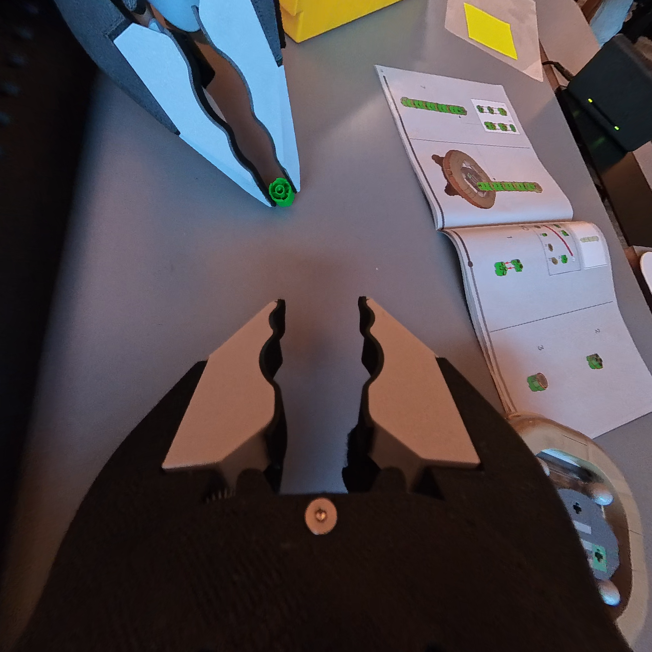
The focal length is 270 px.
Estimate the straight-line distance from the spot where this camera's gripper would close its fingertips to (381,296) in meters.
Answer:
0.065

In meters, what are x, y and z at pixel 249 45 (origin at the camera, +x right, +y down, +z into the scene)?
(-0.037, -0.138, 0.134)

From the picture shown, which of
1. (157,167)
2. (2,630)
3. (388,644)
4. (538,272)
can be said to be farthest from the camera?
(538,272)

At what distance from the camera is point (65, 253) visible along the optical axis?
152mm

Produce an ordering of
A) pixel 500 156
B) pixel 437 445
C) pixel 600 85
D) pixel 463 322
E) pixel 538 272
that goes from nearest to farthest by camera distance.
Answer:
1. pixel 437 445
2. pixel 463 322
3. pixel 538 272
4. pixel 500 156
5. pixel 600 85

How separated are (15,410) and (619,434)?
0.394 metres

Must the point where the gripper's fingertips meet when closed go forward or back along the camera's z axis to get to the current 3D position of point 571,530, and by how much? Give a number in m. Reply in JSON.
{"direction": "back", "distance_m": 0.101}

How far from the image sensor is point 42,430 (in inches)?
5.04

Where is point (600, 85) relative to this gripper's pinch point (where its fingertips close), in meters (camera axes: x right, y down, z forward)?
(0.358, -0.299, 0.201)

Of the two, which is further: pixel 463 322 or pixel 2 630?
pixel 463 322

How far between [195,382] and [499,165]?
35.0cm

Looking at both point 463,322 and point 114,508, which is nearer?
point 114,508

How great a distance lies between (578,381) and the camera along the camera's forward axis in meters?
0.228

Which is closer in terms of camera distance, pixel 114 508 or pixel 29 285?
pixel 114 508

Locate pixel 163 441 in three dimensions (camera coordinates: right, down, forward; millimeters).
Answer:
(-40, 28, 67)

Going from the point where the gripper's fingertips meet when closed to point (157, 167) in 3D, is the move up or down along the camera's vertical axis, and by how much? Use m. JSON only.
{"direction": "up", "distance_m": 0.093}

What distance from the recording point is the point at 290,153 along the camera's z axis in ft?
0.558

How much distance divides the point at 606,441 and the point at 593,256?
0.166 meters

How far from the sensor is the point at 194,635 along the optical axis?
0.038 meters

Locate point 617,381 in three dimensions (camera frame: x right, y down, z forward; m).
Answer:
(0.256, 0.049, 0.240)

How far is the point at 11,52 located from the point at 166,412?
238 mm

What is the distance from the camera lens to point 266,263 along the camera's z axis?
0.603ft

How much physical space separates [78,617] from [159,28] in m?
0.213

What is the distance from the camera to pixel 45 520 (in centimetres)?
11.9

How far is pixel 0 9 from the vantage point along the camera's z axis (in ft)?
0.530

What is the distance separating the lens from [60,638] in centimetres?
3.9

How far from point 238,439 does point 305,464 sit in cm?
10.1
